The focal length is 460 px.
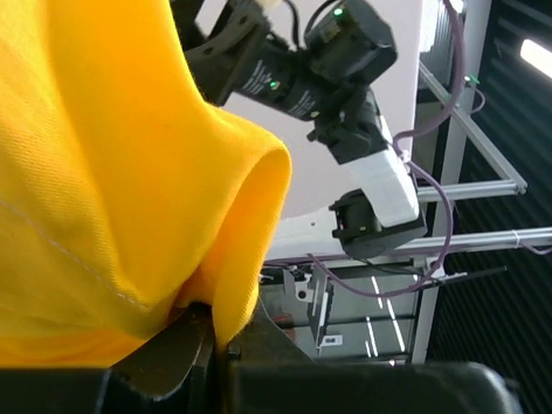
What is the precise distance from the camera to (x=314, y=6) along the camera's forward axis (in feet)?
2.775

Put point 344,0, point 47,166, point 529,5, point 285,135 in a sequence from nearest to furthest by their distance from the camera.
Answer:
point 47,166
point 344,0
point 285,135
point 529,5

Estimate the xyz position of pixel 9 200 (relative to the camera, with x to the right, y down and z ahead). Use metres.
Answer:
(-0.071, -0.002, 0.117)

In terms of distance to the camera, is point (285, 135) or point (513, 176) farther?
point (513, 176)

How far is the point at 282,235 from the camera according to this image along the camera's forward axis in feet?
2.356

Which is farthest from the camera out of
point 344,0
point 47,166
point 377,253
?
point 377,253

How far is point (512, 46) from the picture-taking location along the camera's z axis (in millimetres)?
4324

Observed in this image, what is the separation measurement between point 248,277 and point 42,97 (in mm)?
77

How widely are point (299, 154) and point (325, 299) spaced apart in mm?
352

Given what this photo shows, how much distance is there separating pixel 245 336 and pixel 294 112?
1.193ft

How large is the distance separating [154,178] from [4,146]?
0.136 feet

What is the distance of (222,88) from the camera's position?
0.359m

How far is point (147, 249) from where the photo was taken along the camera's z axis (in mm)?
135

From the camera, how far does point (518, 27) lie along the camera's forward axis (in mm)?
4207

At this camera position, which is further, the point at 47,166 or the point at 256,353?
the point at 47,166

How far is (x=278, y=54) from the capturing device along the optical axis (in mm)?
395

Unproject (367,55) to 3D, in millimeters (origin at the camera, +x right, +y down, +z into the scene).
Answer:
(77, -127, 400)

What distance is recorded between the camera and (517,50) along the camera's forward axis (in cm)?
426.6

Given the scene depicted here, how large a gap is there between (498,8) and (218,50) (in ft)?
15.619

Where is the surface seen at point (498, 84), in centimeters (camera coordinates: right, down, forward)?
(207.5, -113.5, 446.9)

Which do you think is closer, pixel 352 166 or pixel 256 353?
pixel 256 353

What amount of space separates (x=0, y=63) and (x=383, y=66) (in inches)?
14.00

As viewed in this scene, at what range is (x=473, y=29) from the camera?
14.397 ft
